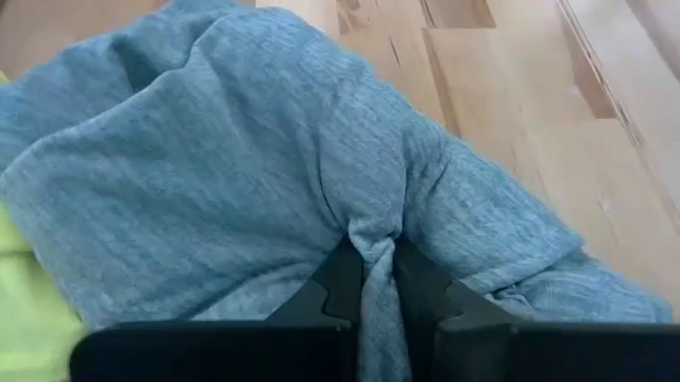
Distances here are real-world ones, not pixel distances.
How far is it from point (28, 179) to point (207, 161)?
4.9cm

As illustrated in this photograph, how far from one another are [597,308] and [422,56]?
0.102 metres

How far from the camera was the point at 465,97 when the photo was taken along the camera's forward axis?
129mm

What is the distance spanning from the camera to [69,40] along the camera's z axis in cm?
12.6

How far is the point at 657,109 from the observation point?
0.133 m

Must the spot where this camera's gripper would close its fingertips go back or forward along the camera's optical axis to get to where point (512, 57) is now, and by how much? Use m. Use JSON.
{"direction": "forward", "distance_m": 0.028}

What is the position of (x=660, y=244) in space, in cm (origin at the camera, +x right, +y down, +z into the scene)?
(10.6, 1.7, 11.3)

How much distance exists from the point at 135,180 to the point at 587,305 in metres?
0.130

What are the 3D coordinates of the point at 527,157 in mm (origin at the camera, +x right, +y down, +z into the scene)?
(66, -13, 121)

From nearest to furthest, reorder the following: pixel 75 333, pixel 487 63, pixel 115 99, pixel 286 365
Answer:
1. pixel 286 365
2. pixel 75 333
3. pixel 115 99
4. pixel 487 63

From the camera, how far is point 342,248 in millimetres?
95

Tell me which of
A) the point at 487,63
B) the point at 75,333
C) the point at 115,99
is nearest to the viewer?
the point at 75,333

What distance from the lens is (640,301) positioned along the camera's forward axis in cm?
9.1

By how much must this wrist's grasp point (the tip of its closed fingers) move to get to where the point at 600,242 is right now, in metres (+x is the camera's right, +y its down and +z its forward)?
(0.075, -0.003, 0.002)

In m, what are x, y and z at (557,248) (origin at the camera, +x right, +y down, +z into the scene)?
(0.060, 0.015, 0.095)

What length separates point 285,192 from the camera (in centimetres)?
10.3

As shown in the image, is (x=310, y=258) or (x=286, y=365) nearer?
(x=286, y=365)

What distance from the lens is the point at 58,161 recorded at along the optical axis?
0.099m

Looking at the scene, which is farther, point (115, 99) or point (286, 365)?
point (115, 99)

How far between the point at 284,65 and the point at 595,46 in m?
0.132

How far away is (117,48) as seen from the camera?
0.118 metres

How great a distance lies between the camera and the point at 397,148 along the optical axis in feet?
0.337

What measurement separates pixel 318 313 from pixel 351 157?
5.2cm

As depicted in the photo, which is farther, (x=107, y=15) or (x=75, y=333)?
(x=107, y=15)

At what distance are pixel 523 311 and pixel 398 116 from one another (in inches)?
2.55

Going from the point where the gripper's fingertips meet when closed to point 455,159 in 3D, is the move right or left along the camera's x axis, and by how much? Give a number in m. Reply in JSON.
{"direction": "right", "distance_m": 0.024}

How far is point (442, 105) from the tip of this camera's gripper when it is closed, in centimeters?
6.1
